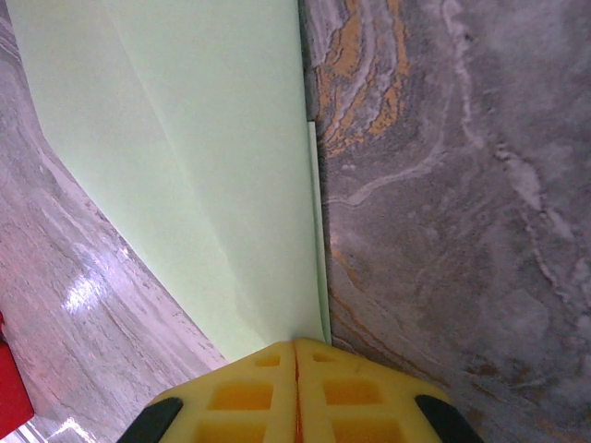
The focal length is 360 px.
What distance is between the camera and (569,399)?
6.3 centimetres

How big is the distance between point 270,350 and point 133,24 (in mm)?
82

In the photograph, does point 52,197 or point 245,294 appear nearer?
point 245,294

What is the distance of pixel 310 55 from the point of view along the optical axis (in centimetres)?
6.7

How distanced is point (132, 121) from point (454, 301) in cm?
8.8

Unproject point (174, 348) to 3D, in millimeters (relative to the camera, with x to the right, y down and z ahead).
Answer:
(-42, 44, 124)

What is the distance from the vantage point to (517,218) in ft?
0.190

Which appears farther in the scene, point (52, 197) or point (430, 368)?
point (52, 197)

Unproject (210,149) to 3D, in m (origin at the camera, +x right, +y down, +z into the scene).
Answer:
(-0.020, -0.016, 0.082)

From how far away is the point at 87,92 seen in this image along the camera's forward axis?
0.100 meters

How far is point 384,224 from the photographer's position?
0.070 metres

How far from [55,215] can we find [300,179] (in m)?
0.114

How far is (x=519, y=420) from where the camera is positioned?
0.069 meters

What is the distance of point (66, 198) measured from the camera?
0.129 metres

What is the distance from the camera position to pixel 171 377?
0.132 m

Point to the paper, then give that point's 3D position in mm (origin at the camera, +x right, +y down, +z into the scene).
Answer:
(212, 138), at (-19, -19, 81)

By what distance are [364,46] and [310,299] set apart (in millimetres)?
53

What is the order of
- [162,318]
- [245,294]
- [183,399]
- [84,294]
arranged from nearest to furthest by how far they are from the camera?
[183,399]
[245,294]
[162,318]
[84,294]
